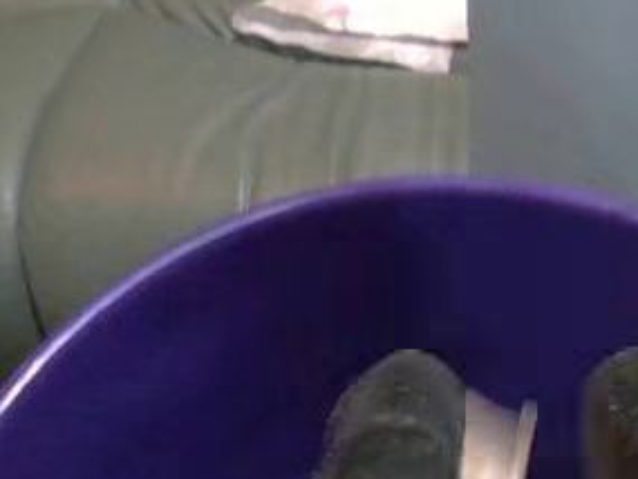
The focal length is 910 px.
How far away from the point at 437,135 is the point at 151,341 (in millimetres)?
320

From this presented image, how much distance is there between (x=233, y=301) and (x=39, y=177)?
0.322m

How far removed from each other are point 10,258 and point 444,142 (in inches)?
11.15

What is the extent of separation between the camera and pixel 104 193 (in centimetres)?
59.2

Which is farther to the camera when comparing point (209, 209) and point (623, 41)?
point (209, 209)

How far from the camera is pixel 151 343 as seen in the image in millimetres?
314

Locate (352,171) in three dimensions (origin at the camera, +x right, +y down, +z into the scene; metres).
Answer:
(0.022, -0.042, 0.574)

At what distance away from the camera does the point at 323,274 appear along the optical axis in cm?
33.2

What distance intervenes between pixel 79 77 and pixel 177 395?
0.389 meters

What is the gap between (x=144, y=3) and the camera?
0.748 meters

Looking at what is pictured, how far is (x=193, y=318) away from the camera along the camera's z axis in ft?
1.049

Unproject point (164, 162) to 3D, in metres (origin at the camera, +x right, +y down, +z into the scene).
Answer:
(-0.094, -0.047, 0.595)

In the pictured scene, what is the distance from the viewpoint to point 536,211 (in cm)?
31.1

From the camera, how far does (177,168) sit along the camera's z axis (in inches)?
23.29

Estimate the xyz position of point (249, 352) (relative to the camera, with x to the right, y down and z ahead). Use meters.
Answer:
(-0.025, 0.042, 0.341)

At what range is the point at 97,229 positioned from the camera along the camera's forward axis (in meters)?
0.590

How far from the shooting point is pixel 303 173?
57.7cm

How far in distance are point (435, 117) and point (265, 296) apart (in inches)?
11.98

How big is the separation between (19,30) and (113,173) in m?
0.189
